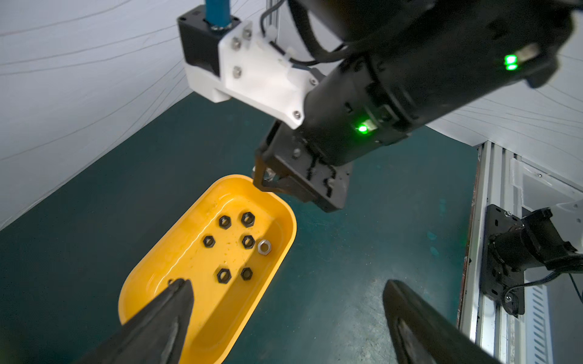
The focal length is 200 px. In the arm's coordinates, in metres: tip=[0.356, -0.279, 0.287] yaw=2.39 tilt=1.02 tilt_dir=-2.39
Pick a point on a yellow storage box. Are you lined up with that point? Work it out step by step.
Yellow storage box: at (201, 299)
Where the gripper would land if lowered vertically: (270, 304)
Offset right in the image ~ -0.107 m
Offset up in the image ~ 0.006 m
Image right, in the arm's axes = (cos(yaw), sin(yaw)) = (cos(2.39), sin(2.39)) = (-0.731, 0.683)
Image up, in the arm's axes = (-sin(yaw), cos(yaw)) = (-0.683, -0.731)
Move = offset right * image right + offset up * image up = -0.107 * (-0.731, 0.683) + 0.006 * (-0.683, -0.731) = (0.074, -0.077) m
Target = tip + move = (0.356, -0.279) + (0.074, -0.077) = (0.430, -0.356) m
Length of the move = sqrt(0.074**2 + (-0.077)**2) = 0.107 m
Lined up (within 0.02 m)? 0.107 >= 0.02, so no
